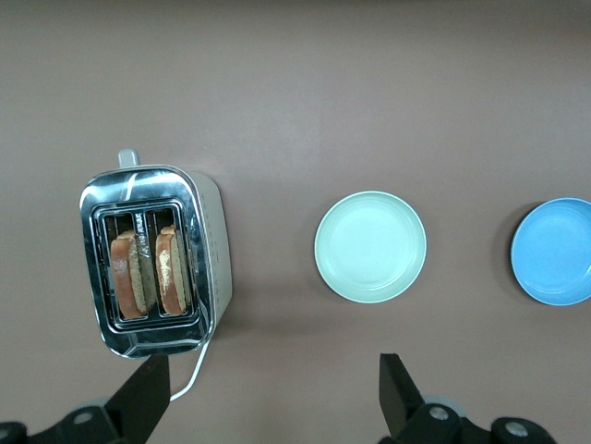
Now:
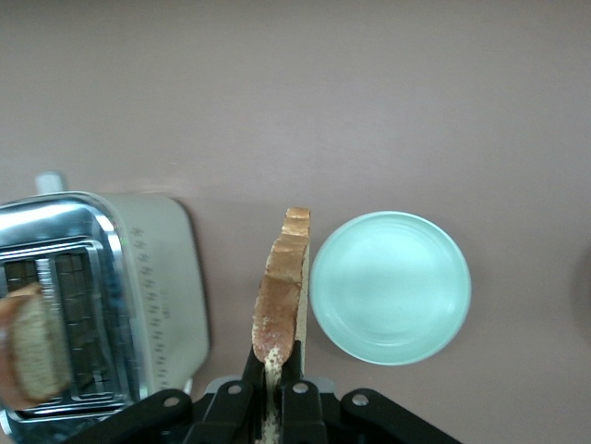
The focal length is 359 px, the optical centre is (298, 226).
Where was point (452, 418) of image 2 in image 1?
[410, 342]
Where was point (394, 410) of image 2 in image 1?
on the gripper
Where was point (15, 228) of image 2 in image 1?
[119, 190]
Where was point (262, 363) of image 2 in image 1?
on the gripper
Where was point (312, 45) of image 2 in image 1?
[320, 64]
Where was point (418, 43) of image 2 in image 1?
[396, 69]
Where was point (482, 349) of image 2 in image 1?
[432, 292]
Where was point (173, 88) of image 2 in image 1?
[208, 87]
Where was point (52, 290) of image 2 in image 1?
[143, 237]
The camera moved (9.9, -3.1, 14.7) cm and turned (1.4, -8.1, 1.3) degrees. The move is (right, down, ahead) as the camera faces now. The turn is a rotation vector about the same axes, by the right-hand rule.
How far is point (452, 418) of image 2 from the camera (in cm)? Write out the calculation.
In image 1: (410, 342)
Lens distortion: small
With the camera's turn undone = (410, 342) rotated by (-1.4, 8.1, -1.3) degrees = (473, 355)
Parallax in y = 355 - 418 = -63 px
Pixels from centre = 355 - 226 = 129 px
Depth = (focal length * move down - pixels from centre * move ahead) / parallax = (359 * (-3.1) - 129 * 14.7) / (-63) = (-1112.9 - 1896.3) / (-63) = -3009.2 / (-63) = 47.8 cm
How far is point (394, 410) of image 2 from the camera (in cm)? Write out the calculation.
In image 1: it moves with the camera, so can't triangulate
Depth: about 10.4 cm
